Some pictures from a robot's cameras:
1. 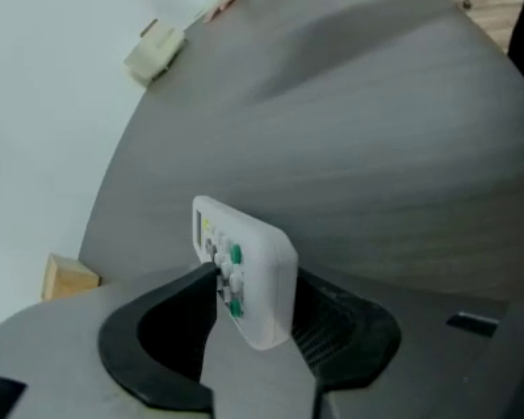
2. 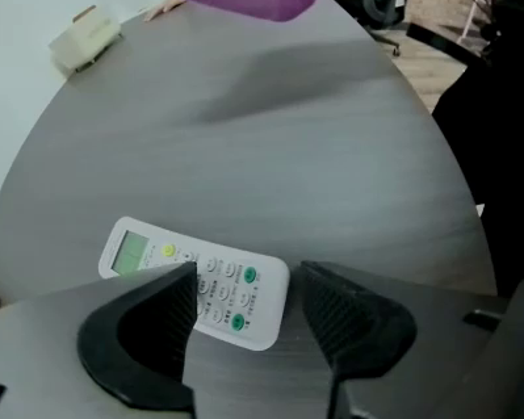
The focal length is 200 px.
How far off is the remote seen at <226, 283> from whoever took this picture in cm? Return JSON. {"value_cm": 10.6}
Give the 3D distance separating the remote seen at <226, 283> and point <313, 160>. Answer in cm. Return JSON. {"value_cm": 10.1}
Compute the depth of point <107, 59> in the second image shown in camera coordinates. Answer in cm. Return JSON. {"value_cm": 32.8}
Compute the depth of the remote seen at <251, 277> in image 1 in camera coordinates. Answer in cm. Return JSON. {"value_cm": 7.9}
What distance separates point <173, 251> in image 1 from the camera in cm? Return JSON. {"value_cm": 20.8}
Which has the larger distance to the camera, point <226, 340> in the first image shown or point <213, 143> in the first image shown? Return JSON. {"value": "point <213, 143> in the first image shown"}
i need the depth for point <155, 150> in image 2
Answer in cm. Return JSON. {"value_cm": 17.4}
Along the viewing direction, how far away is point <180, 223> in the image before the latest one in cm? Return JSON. {"value_cm": 21.5}
